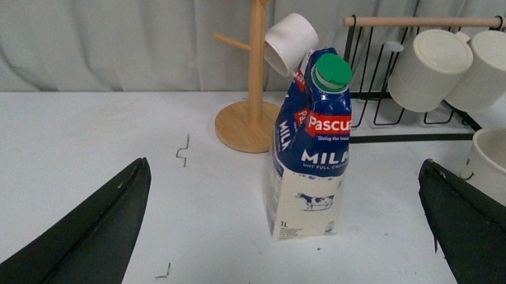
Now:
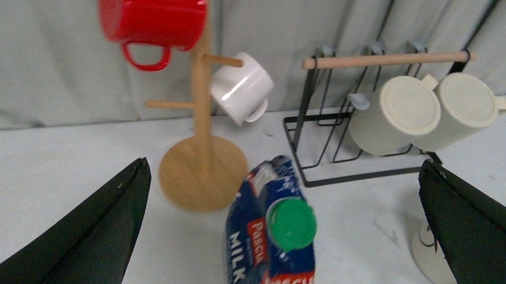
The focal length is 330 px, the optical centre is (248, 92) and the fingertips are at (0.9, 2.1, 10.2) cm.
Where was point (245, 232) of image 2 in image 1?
[292, 119]
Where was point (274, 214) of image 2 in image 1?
[317, 64]
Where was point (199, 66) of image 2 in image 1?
[258, 7]
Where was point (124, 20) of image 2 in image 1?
out of view
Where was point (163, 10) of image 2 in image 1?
out of view
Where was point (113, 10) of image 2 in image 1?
out of view
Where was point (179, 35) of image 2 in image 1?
out of view
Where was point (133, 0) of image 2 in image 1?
out of view
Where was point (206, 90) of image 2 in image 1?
[262, 34]
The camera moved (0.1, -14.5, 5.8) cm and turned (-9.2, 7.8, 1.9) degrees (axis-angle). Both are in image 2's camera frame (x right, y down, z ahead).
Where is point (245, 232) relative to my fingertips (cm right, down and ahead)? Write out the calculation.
Same point in image 1: (292, 119)
Lens distortion: small
Corrected for the turn = (292, 119) rotated by (9.2, -7.8, -1.9) degrees = (247, 65)
Shift in y = 65 - 232 = -167 px
Pixels from centre = 65 - 92 = -27 px
Depth = (focal length × move down - pixels from centre × move ahead) / shift = (330 × (-14.5) - (-27) × 5.8) / (-167) = (-4785 - (-156.6)) / (-167) = -4628.4 / (-167) = 27.7 cm
Right of the camera = (x - centre x) × depth / focal length = (245 - 248) × 27.7 / 330 = -0.3 cm
Down from the camera = (y - centre y) × depth / focal length = (232 - 92) × 27.7 / 330 = 11.8 cm
Offset = (right, down, depth) - fingertips = (-0.3, 11.8, 27.7) - (0.9, 2.1, 10.2) = (-1.2, 9.7, 17.5) cm
Would closing now pinch that exact spot? no
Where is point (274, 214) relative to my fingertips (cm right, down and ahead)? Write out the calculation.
Same point in image 1: (317, 64)
Lens distortion: small
Corrected for the turn = (317, 64) rotated by (9.2, -7.8, -1.9) degrees = (270, 9)
Shift in y = 9 - 214 = -205 px
Pixels from centre = 9 - 92 = -83 px
Depth = (focal length × move down - pixels from centre × move ahead) / shift = (330 × (-14.5) - (-83) × 5.8) / (-205) = (-4785 - (-481.4)) / (-205) = -4303.6 / (-205) = 21.0 cm
Right of the camera = (x - centre x) × depth / focal length = (274 - 248) × 21.0 / 330 = 1.7 cm
Down from the camera = (y - centre y) × depth / focal length = (214 - 92) × 21.0 / 330 = 7.8 cm
Offset = (right, down, depth) - fingertips = (1.7, 7.8, 21.0) - (0.9, 2.1, 10.2) = (0.8, 5.7, 10.8) cm
Would closing now pinch that exact spot? no
